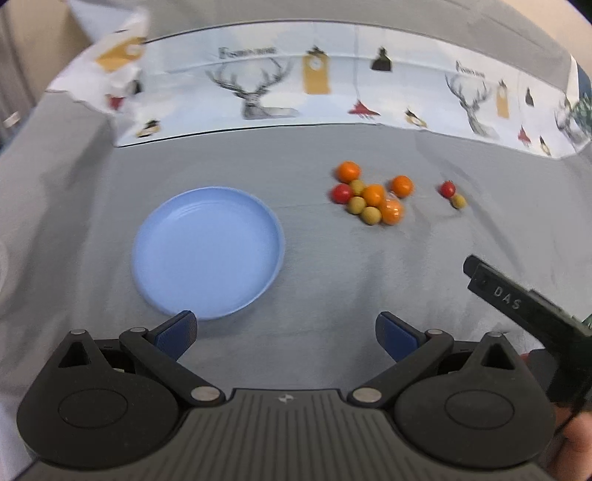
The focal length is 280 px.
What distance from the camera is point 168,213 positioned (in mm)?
370

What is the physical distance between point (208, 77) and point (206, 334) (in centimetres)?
55.1

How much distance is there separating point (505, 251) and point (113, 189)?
709 mm

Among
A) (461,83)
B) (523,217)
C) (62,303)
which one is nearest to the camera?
(62,303)

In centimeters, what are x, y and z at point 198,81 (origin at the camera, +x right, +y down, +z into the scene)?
(-20.8, -38.3, 53.0)

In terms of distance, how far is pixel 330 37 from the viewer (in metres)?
0.490

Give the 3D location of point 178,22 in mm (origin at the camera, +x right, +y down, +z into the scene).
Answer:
(-239, -489, 412)

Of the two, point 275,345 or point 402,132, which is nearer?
point 275,345

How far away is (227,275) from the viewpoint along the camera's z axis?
33.9 centimetres

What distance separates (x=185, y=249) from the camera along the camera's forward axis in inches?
13.92

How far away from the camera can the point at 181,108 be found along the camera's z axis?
21.29 inches

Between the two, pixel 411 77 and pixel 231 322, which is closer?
pixel 231 322

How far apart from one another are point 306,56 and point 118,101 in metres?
0.429

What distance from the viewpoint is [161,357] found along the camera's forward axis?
0.074m

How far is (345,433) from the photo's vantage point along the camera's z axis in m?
0.047

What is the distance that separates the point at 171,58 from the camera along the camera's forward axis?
0.473 metres

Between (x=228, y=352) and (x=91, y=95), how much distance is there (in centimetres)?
51.8

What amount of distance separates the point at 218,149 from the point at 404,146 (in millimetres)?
374

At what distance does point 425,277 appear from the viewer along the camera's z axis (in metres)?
0.351

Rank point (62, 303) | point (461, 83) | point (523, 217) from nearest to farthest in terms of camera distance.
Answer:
point (62, 303) → point (523, 217) → point (461, 83)

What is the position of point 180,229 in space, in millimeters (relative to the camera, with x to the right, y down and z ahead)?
(-153, -24, 367)

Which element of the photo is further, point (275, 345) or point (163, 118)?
point (163, 118)

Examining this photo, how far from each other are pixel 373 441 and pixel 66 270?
16.31 inches
